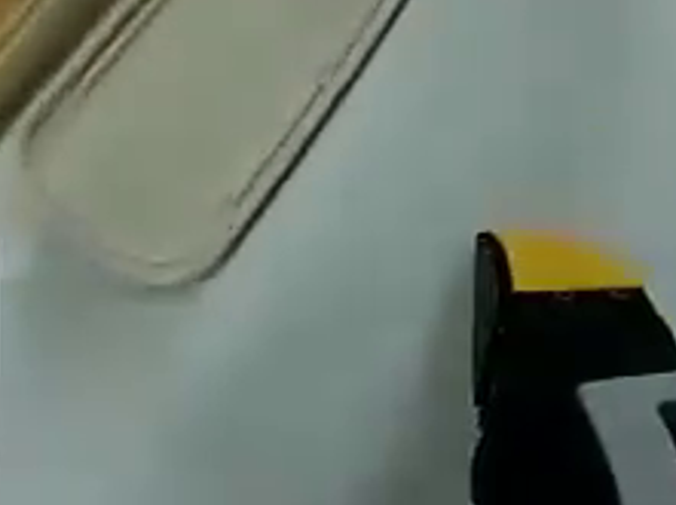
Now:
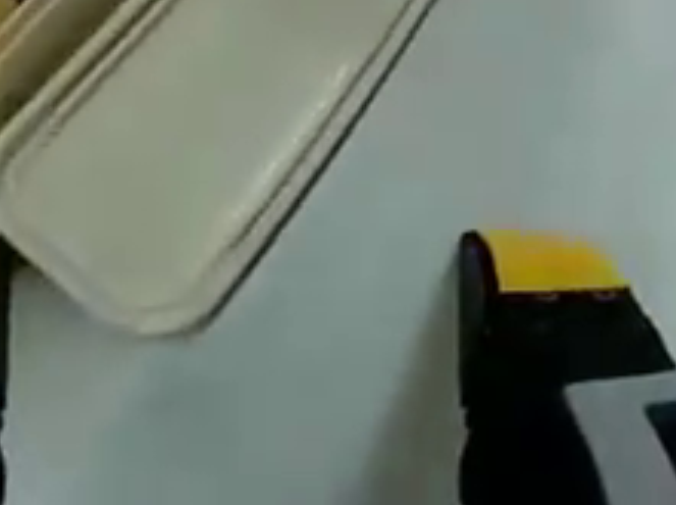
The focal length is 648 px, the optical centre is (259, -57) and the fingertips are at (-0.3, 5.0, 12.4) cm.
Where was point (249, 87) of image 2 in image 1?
[258, 48]
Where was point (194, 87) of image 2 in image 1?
[207, 49]
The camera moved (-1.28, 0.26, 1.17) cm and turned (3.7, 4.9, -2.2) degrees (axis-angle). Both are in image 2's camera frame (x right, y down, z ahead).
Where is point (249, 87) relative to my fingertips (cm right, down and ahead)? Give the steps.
Match in image 1: (258, 48)
Lens distortion: small
With the camera's turn undone = (258, 48) rotated by (-3.7, -4.9, 2.2) degrees = (197, 91)
Disparity in x = 197 - 249 = -52 px
Pixels from centre = 197 - 259 = -62 px
Depth = (focal length · move right - pixels from centre · move ahead) / disparity = (648 · (-1.28) - (-62) · 1.17) / (-52) = (-829.44 - (-72.54)) / (-52) = -756.9 / (-52) = 14.6 cm
Right of the camera = (x - centre x) · depth / focal length = (249 - 259) · 14.6 / 648 = -0.2 cm
Down from the camera = (y - centre y) · depth / focal length = (87 - (-57)) · 14.6 / 648 = 3.2 cm
From the fingertips = (right, down, depth) - fingertips = (-0.2, 3.2, 14.6) - (-0.3, 5.0, 12.4) = (0.1, -1.8, 2.2) cm
Is that point where the fingertips would close? no
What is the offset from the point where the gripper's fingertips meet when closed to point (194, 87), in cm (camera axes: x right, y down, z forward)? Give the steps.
Match in image 1: (207, 49)
Lens distortion: small
With the camera's turn undone = (207, 49) rotated by (-3.7, -4.9, 2.2) degrees = (145, 91)
Disparity in x = 145 - 194 = -49 px
Pixels from centre = 145 - 259 = -114 px
Depth = (focal length · move right - pixels from centre · move ahead) / disparity = (648 · (-1.28) - (-114) · 1.17) / (-49) = (-829.44 - (-133.38)) / (-49) = -696.06 / (-49) = 14.2 cm
Right of the camera = (x - centre x) · depth / focal length = (194 - 259) · 14.2 / 648 = -1.4 cm
Down from the camera = (y - centre y) · depth / focal length = (87 - (-57)) · 14.2 / 648 = 3.2 cm
From the fingertips = (right, down, depth) - fingertips = (-1.4, 3.2, 14.2) - (-0.3, 5.0, 12.4) = (-1.1, -1.8, 1.8) cm
Is that point where the fingertips would close? no
